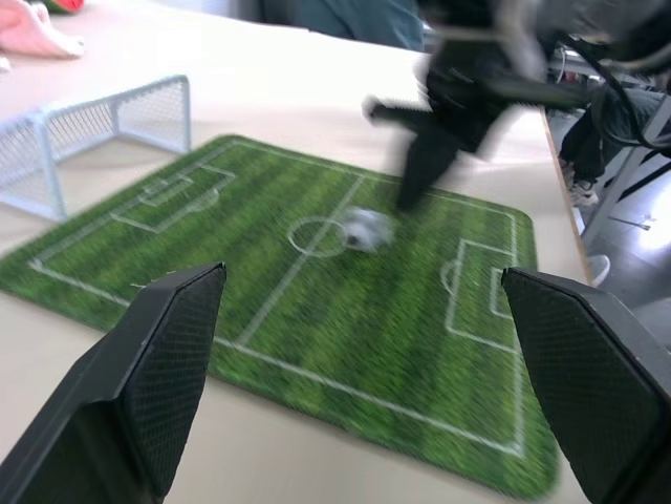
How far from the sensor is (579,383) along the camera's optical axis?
7.1cm

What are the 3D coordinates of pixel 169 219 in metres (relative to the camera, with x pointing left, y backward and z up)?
(0.091, -0.226, 0.018)

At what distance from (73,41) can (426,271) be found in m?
0.524

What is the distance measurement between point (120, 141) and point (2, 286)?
0.169 metres

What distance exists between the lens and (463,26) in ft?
0.618

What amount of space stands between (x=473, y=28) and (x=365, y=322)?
14.2cm

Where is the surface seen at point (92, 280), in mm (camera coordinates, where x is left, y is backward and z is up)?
(107, -181, -12)

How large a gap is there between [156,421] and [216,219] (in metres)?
0.177

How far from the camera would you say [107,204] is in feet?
0.762

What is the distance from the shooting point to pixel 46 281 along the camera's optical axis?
17.8cm

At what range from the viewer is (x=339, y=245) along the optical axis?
223 mm

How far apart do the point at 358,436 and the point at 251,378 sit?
0.140ft

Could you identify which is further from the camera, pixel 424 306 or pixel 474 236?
pixel 474 236

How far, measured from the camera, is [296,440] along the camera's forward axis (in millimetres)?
133

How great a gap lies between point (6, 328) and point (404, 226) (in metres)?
0.197

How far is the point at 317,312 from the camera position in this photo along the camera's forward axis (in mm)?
179

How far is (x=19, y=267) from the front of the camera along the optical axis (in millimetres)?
184

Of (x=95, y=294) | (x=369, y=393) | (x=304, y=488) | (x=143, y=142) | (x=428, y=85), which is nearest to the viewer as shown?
(x=304, y=488)

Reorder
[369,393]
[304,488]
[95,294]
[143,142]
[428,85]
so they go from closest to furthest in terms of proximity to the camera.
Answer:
[304,488], [369,393], [95,294], [428,85], [143,142]

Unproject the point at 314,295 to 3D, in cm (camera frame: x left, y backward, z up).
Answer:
(1.0, -18.8, -1.9)

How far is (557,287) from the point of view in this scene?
8.0 centimetres

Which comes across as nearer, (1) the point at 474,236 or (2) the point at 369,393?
(2) the point at 369,393

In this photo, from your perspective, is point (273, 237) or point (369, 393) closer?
point (369, 393)
